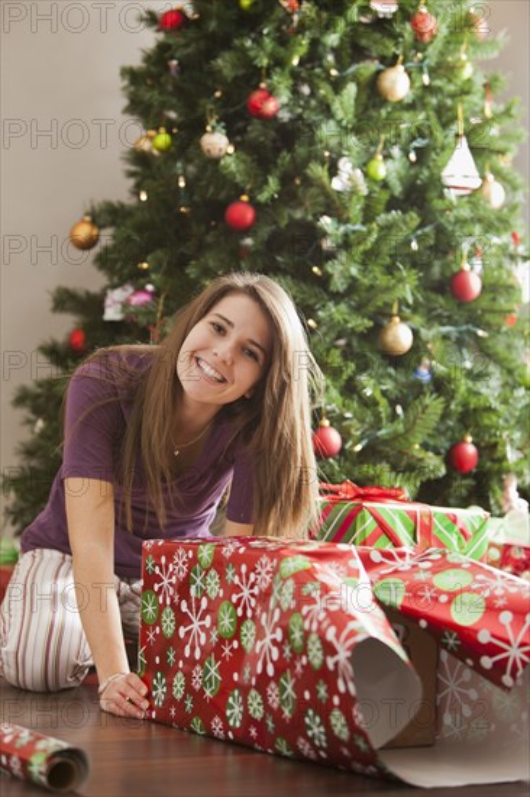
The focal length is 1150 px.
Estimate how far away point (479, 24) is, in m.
2.829
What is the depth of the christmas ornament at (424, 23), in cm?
270.9
